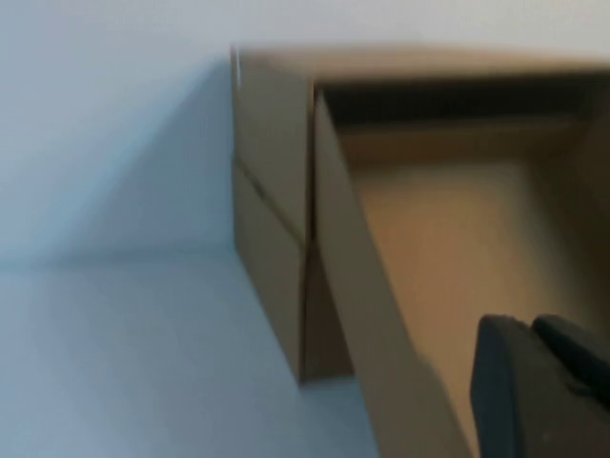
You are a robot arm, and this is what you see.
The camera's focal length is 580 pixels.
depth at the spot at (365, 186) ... 482 millimeters
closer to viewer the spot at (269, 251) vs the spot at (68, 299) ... The spot at (269, 251)
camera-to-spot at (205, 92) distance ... 602 millimeters
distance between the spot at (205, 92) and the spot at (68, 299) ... 256 millimeters
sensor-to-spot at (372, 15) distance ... 604 millimeters
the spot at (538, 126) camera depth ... 498 millimeters
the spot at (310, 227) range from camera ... 414 millimeters
